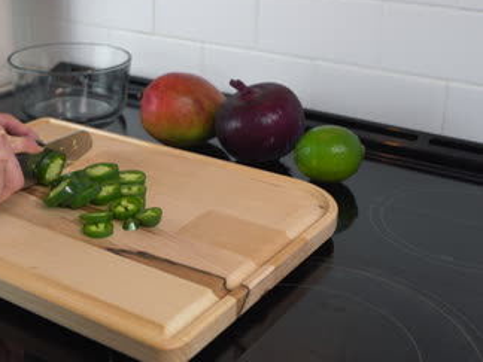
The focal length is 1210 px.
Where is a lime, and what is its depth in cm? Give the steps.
Location: (328, 154)
Edges: (294, 155), (362, 151)
Span in pixels = sqrt((362 - 294)^2 + (155 - 151)^2) = 68 px
Physical span ≈ 6.3 cm
Distance = focal length * physical span / span in pixels = 1210 * 6.3 / 68 = 112.1 cm
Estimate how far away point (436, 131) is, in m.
1.207
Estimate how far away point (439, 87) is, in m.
1.189
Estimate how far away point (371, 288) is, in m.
0.966
